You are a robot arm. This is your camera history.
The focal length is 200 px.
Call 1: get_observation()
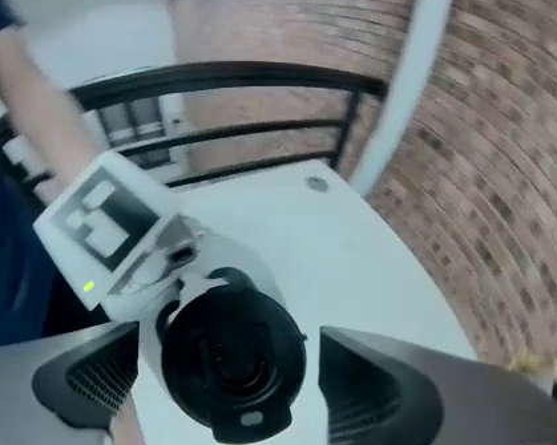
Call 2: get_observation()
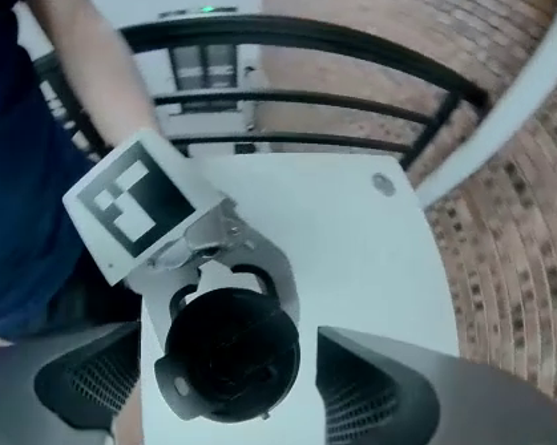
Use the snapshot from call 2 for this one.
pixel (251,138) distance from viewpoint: 27.4 inches
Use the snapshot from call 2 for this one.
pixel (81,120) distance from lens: 17.0 inches
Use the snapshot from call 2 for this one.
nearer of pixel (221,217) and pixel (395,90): Pixel (221,217)
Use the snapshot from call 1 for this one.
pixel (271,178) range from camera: 20.0 inches
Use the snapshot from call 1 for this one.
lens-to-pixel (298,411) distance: 8.7 inches
